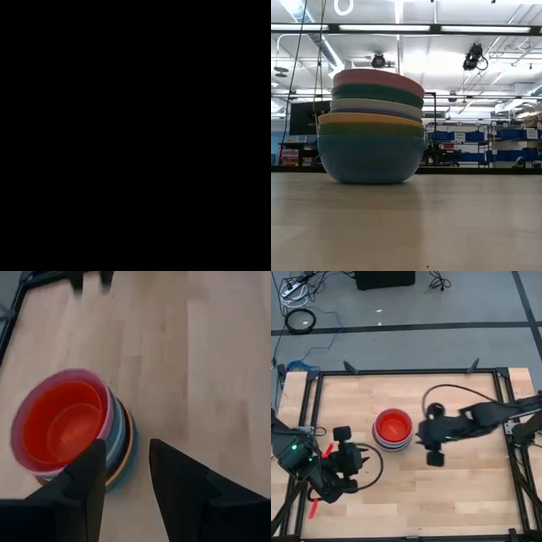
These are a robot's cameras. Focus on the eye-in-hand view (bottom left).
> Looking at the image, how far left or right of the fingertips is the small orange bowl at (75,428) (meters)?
left by 0.060 meters
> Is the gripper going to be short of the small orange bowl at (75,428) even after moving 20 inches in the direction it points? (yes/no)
no
